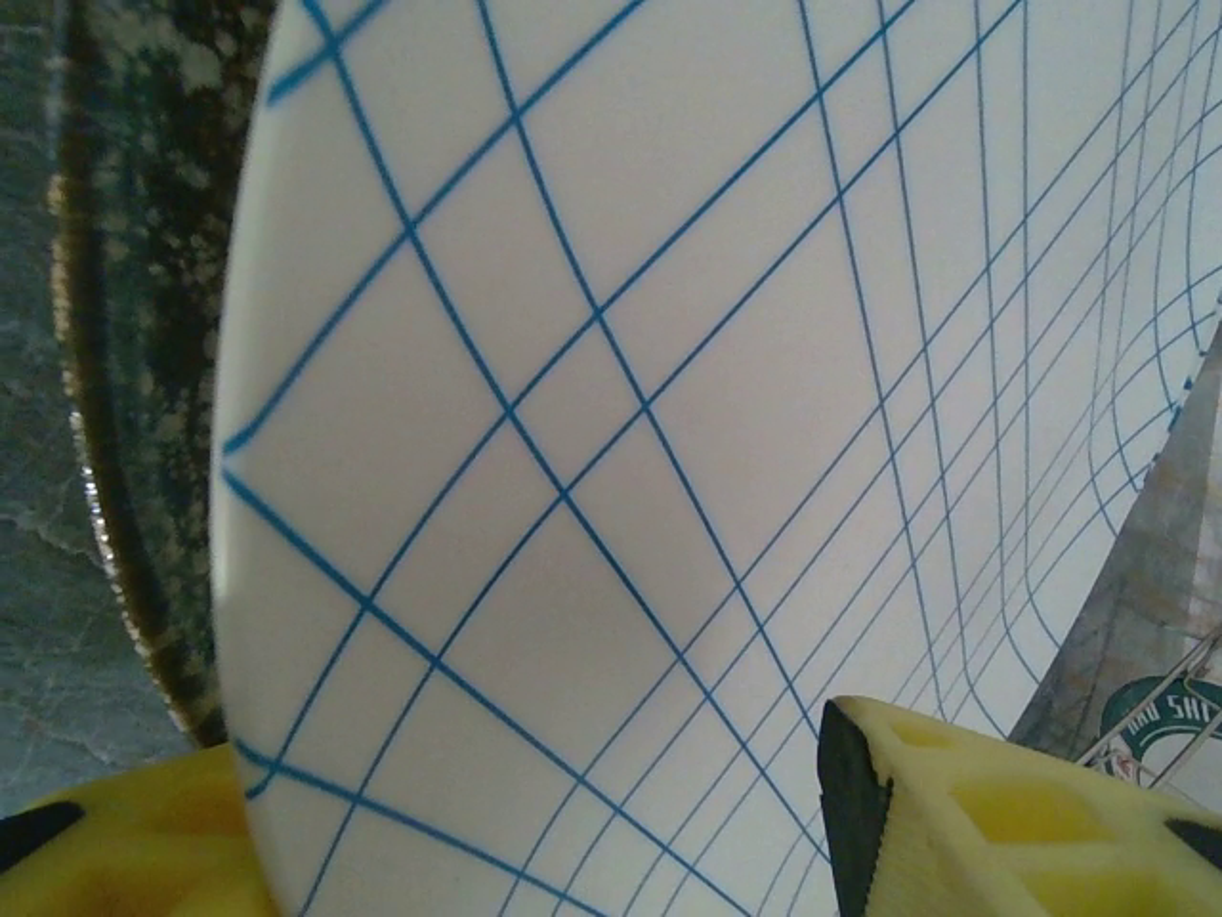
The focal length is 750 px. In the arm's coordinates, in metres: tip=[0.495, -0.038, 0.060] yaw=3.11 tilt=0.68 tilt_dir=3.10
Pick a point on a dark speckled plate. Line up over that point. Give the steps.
Dark speckled plate: at (134, 383)
Where the gripper would land: (572, 701)
Error right in the picture ≈ -0.037 m
Error up in the picture ≈ 0.050 m
Picture right, in the arm's axes = (cos(yaw), sin(yaw)) = (cos(3.11), sin(3.11)) = (-1.000, 0.032)
Picture up, in the arm's axes = (-sin(yaw), cos(yaw)) = (-0.032, -1.000)
Move = error right · picture right + error up · picture up = -0.037 · (-1.000, 0.032) + 0.050 · (-0.032, -1.000) = (0.035, -0.051) m
New position = tip + move = (0.495, -0.038) + (0.035, -0.051) = (0.530, -0.089) m
Length of the move = √(0.035² + (-0.051)²) = 0.062 m
Already lined up (within 0.02 m)? 0.062 ≥ 0.02, so no
